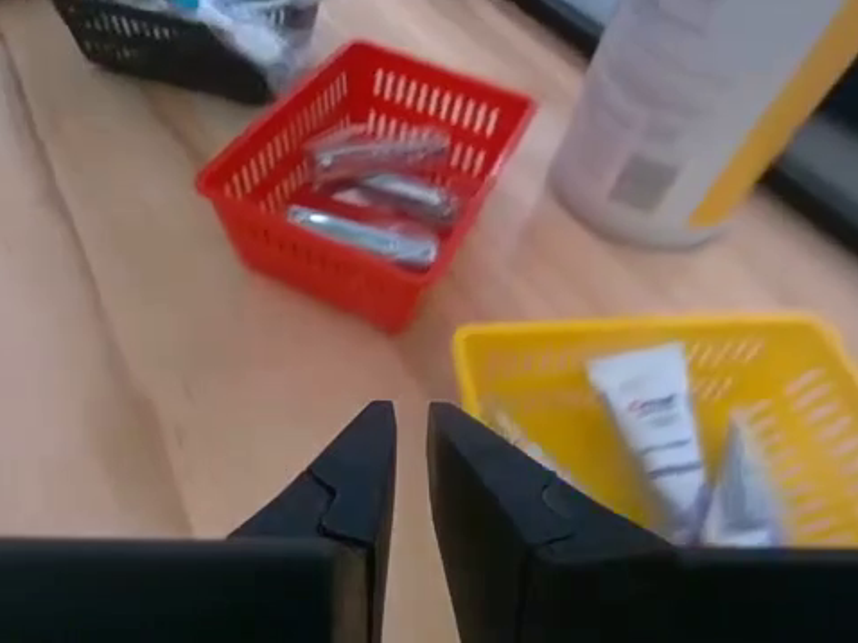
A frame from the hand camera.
Input: To move the yellow bin seen at 639,333 farther from the frame's centre, would a right or left pan of the camera help?
Output: Left
Input: Would the white toothpaste tube seen at 654,419 sit on the right once the photo is rotated through 180 degrees?
Output: No
